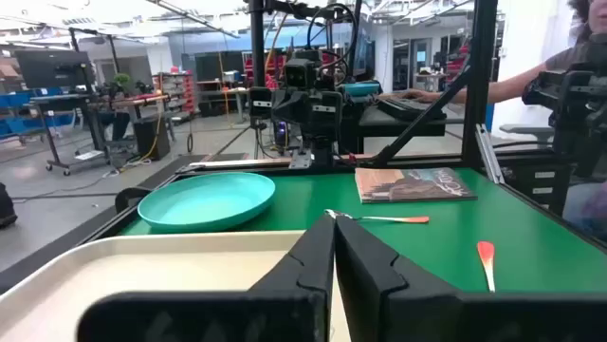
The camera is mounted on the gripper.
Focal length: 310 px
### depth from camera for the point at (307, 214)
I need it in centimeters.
69.6cm

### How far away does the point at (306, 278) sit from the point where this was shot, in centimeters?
6.3cm

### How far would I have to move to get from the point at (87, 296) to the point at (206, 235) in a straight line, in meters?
0.184m

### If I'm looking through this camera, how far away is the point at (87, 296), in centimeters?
42.4cm

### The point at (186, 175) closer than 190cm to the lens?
yes

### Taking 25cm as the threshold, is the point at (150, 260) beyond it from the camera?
yes

